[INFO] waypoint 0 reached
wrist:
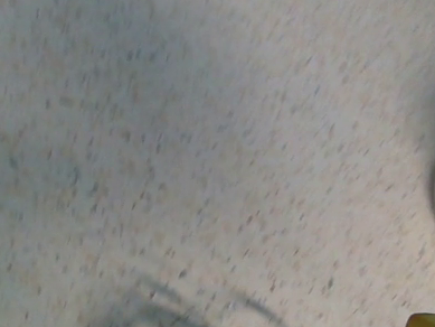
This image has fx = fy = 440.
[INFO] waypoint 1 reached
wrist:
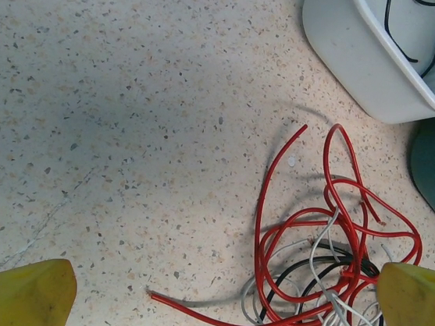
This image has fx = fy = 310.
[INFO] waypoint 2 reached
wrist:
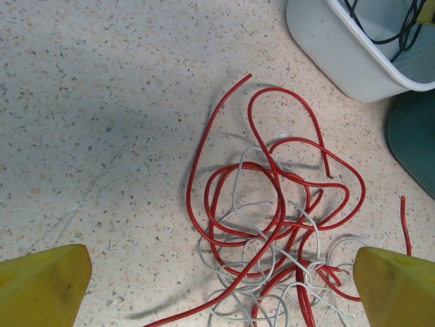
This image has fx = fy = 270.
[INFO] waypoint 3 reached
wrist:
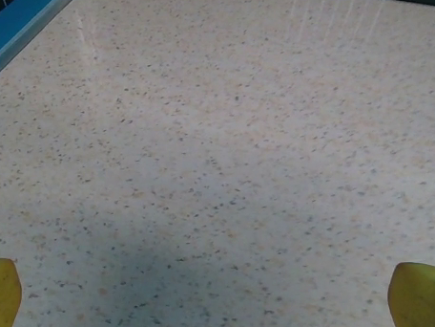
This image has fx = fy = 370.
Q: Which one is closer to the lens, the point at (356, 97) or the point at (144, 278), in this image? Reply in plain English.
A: The point at (144, 278) is closest.
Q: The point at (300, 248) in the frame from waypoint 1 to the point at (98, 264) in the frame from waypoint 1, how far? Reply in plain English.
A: ~13.9 cm
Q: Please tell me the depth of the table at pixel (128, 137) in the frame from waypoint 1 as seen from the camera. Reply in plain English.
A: Somewhere near 18.6 cm.
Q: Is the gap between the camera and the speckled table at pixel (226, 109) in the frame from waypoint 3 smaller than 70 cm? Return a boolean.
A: True
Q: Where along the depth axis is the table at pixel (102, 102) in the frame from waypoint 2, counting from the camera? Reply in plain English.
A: 19.5 cm.
